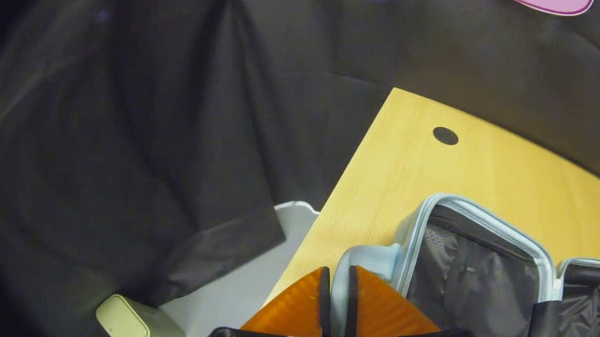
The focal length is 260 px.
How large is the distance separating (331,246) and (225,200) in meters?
0.518

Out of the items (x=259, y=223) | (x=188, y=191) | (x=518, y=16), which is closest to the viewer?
(x=518, y=16)

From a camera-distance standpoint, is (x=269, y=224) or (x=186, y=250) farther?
(x=269, y=224)

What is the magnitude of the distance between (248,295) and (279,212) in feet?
1.286

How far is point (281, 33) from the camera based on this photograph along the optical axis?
0.477 meters

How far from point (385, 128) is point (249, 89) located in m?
0.347

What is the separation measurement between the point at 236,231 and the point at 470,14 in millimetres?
922

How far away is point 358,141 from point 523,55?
0.494 metres

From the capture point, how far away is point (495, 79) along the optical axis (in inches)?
14.17

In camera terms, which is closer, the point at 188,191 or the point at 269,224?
the point at 188,191

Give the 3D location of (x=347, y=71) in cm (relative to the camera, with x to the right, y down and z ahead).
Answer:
(10.3, -25.5, 53.3)

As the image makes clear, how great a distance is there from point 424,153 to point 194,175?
0.539 meters

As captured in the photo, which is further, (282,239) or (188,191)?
(282,239)

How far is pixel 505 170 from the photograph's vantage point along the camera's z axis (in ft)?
1.130

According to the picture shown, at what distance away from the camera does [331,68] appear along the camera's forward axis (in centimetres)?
53.7

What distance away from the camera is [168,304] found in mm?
721

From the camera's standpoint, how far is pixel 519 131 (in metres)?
0.405

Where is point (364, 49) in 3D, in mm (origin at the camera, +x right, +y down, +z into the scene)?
(127, -291, 471)

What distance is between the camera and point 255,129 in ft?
2.188

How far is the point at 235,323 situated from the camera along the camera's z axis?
0.696m

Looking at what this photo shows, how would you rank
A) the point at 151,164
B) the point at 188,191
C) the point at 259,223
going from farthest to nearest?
the point at 259,223
the point at 188,191
the point at 151,164

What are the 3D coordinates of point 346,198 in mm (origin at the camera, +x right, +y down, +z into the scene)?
(60, 46, 324)

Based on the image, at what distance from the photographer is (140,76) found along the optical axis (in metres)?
0.364
